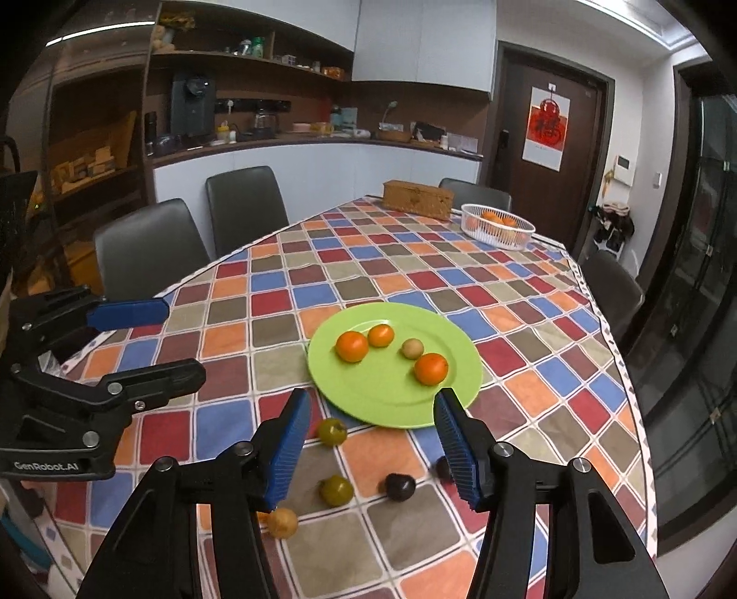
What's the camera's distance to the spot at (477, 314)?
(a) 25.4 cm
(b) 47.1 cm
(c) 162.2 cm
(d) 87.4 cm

b

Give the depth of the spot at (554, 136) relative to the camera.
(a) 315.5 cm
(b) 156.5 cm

b

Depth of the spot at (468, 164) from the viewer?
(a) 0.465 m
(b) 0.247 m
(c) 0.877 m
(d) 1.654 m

d

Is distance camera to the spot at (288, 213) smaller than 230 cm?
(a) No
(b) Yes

b

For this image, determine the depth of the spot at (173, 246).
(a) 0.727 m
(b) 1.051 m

a

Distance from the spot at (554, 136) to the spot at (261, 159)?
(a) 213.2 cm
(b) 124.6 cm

a

